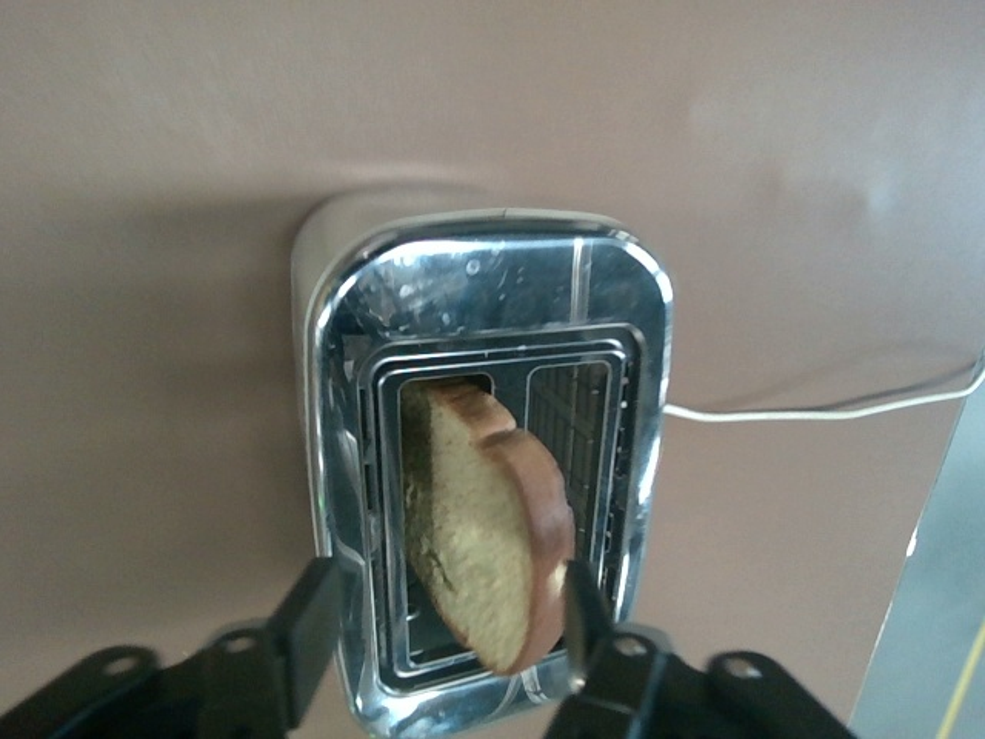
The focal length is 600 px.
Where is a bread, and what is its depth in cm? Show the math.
Pixel: (487, 514)
Edges: (484, 393), (494, 672)
Size in pixels = √((494 − 484)² + (672 − 393)²) = 279 px
Real size ≈ 10.7 cm
Depth = focal length × real size ÷ size in pixels = 600 × 10.7 ÷ 279 = 23.0 cm
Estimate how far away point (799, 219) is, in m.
0.489
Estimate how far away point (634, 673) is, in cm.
10.5
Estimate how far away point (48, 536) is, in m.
0.368
